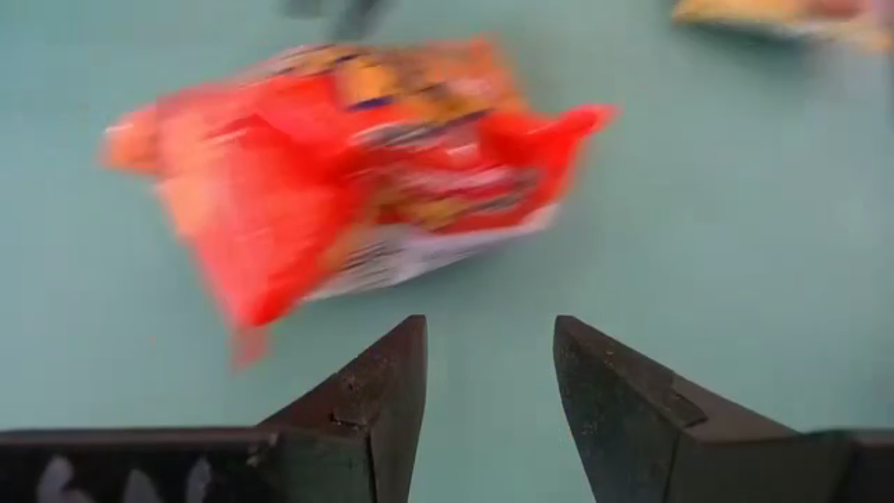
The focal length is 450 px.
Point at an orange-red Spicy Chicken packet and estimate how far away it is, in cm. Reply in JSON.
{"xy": [352, 165], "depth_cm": 10.9}
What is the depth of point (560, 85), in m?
0.22
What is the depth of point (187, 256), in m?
0.16
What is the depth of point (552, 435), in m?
0.17
